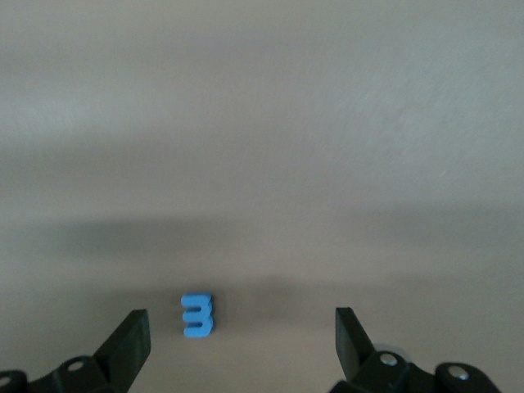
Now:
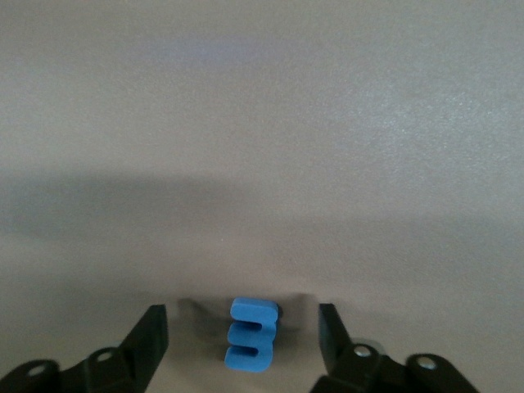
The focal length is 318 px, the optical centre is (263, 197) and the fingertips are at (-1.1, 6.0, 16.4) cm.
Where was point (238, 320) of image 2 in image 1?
[187, 306]
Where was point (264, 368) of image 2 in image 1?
[206, 334]
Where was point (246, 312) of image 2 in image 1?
[190, 301]
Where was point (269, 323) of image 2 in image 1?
[206, 306]
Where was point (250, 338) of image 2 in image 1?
[196, 316]
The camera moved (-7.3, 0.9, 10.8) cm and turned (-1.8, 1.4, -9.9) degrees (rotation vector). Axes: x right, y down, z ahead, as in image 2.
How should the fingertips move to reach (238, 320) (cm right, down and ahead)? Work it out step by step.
Match in image 1: (187, 306)
Lens distortion: small
Corrected for the turn = (187, 306) rotated by (1.8, -1.4, 9.9) degrees = (163, 280)
Shift in x = 163 - 238 = -75 px
Pixels from centre = 163 - 263 = -100 px
Depth = (focal length × move right - pixels from centre × move ahead) / shift = (318 × (-7.3) - (-100) × 10.8) / (-75) = (-2321.4 - (-1080)) / (-75) = -1241.4 / (-75) = 16.6 cm
Right of the camera = (x - centre x) × depth / focal length = (238 - 263) × 16.6 / 318 = -1.3 cm
Down from the camera = (y - centre y) × depth / focal length = (320 - 197) × 16.6 / 318 = 6.4 cm
Offset = (right, down, depth) - fingertips = (-1.3, 6.4, 16.6) - (-1.1, 6.0, 16.4) = (-0.2, 0.4, 0.2) cm
Is that point where the fingertips would close? yes
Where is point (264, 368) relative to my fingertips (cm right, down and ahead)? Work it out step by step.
Match in image 1: (206, 334)
Lens distortion: small
Corrected for the turn = (206, 334) rotated by (1.8, -1.4, 9.9) degrees = (177, 311)
Shift in x = 177 - 264 = -87 px
Pixels from centre = 177 - 263 = -86 px
Depth = (focal length × move right - pixels from centre × move ahead) / shift = (318 × (-7.3) - (-86) × 10.8) / (-87) = (-2321.4 - (-928.8)) / (-87) = -1392.6 / (-87) = 16.0 cm
Right of the camera = (x - centre x) × depth / focal length = (264 - 263) × 16.0 / 318 = 0.1 cm
Down from the camera = (y - centre y) × depth / focal length = (368 - 197) × 16.0 / 318 = 8.6 cm
Offset = (right, down, depth) - fingertips = (0.1, 8.6, 16.0) - (-1.1, 6.0, 16.4) = (1.2, 2.6, -0.4) cm
Is that point where the fingertips would close? no
